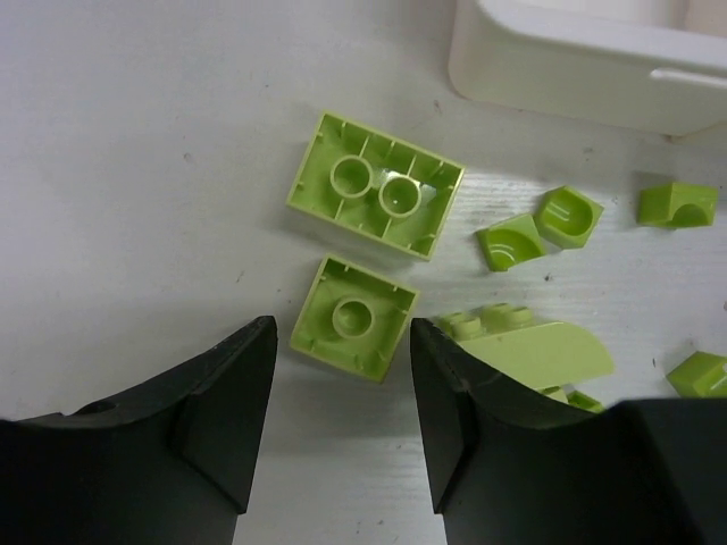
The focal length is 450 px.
To sit at the horizontal centre of the frame, the longer green lego seen at (549, 354) should move left.
from the camera's view, the longer green lego seen at (549, 354) is, relative to the lime-green lego seen at (365, 181), on the right.
In this photo, the way the longer green lego seen at (549, 354) must go, left or right, to reach the square green lego seen at (354, 317) is left.
